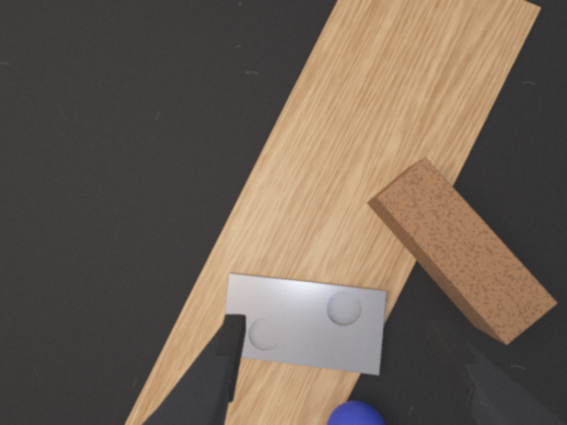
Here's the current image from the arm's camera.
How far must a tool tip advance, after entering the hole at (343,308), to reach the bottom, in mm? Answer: 10
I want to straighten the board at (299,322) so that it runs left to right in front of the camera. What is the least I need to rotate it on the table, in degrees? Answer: 6
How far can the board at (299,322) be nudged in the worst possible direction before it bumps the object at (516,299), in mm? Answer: 46
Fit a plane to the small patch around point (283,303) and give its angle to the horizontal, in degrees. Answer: 0
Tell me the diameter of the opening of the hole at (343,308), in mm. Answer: 36
